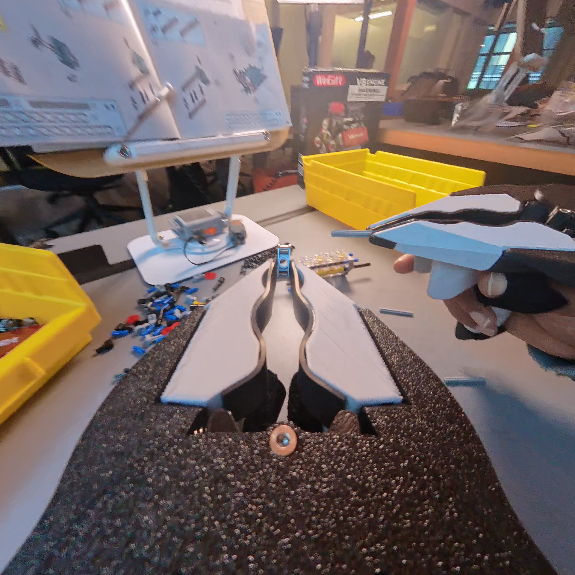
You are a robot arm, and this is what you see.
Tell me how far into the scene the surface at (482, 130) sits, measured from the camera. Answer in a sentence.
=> The camera is 63.3cm from the surface at (482, 130).
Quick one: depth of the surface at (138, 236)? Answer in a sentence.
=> That's 44.9cm.
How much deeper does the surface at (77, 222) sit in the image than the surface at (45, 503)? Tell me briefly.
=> Looks like 178.4cm.
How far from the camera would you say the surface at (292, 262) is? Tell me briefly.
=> 13.2cm, roughly.
